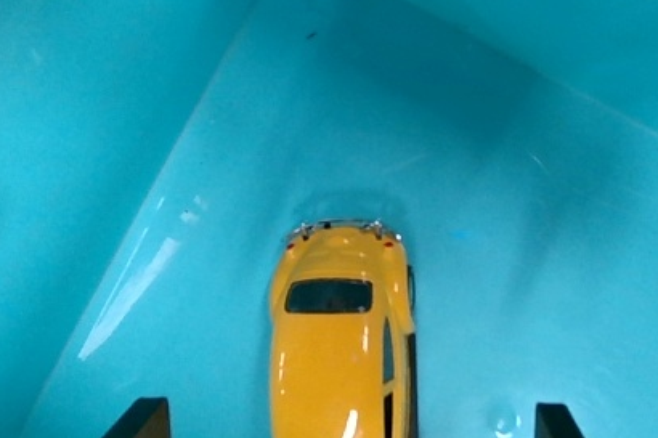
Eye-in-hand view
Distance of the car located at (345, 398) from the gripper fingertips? 2.2cm.
